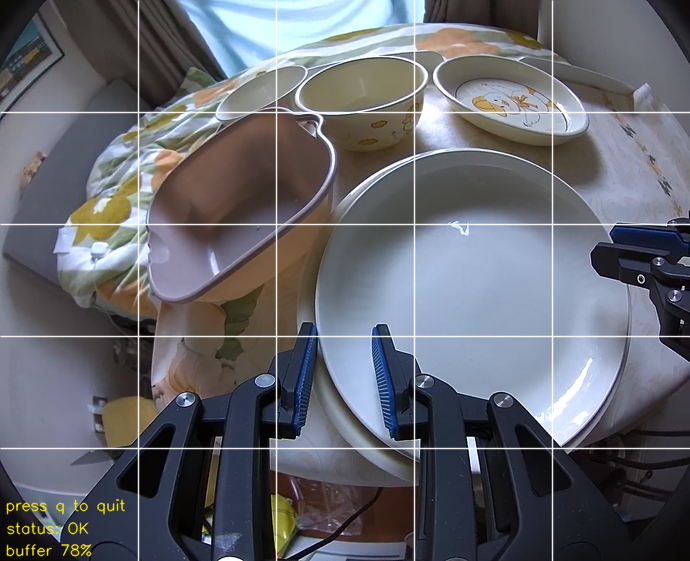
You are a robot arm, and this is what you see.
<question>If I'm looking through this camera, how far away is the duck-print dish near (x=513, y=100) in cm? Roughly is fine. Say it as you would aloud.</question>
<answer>twenty-one centimetres</answer>
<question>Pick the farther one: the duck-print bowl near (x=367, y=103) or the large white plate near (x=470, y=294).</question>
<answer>the duck-print bowl</answer>
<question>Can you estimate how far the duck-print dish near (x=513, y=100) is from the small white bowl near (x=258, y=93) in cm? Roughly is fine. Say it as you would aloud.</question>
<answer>thirty centimetres</answer>
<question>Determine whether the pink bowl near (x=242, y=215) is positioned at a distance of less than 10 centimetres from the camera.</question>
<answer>no</answer>
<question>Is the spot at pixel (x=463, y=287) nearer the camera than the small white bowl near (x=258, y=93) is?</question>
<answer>yes</answer>
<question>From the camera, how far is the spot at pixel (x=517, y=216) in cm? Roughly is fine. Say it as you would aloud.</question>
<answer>fourteen centimetres</answer>
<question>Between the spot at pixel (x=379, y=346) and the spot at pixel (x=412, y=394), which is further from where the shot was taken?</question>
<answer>the spot at pixel (x=379, y=346)</answer>
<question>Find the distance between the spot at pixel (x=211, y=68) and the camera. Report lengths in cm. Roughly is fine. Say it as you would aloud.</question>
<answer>one hundred one centimetres</answer>
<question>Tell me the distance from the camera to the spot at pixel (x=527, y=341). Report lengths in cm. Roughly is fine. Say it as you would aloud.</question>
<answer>eleven centimetres</answer>
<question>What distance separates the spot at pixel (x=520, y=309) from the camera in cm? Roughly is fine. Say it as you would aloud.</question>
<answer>twelve centimetres</answer>
